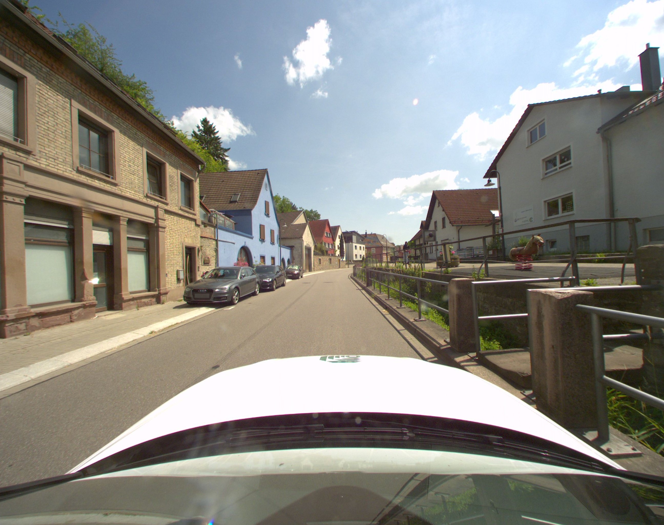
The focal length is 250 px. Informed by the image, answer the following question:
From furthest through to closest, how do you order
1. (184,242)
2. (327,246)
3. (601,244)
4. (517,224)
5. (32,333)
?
1. (327,246)
2. (517,224)
3. (601,244)
4. (184,242)
5. (32,333)

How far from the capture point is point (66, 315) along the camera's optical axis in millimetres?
6587

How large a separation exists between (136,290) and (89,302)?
2.25m

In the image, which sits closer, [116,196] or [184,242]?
[116,196]

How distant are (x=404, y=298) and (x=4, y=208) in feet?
35.2

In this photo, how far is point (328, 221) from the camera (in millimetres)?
58981

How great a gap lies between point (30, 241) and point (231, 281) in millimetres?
5097

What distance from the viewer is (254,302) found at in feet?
32.3

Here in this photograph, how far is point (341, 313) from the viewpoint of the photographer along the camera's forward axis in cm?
759

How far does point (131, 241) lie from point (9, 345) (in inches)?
200

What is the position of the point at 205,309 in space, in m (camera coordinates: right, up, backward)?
(-4.44, -1.63, -8.43)

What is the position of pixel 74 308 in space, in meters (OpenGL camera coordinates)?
(-7.15, -1.27, -6.78)

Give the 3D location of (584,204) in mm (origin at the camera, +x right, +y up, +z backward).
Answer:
(13562, 3059, -13607)

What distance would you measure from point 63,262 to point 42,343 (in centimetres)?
297

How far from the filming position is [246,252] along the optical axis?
21800 mm

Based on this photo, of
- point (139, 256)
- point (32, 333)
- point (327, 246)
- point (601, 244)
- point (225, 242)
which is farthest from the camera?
point (327, 246)

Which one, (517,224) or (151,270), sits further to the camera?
(517,224)

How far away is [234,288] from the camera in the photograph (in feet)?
30.7

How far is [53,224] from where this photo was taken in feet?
21.6

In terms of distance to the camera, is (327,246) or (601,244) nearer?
(601,244)

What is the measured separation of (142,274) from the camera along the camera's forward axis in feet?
31.9

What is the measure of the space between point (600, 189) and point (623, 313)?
650 inches

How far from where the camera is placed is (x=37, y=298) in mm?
6241
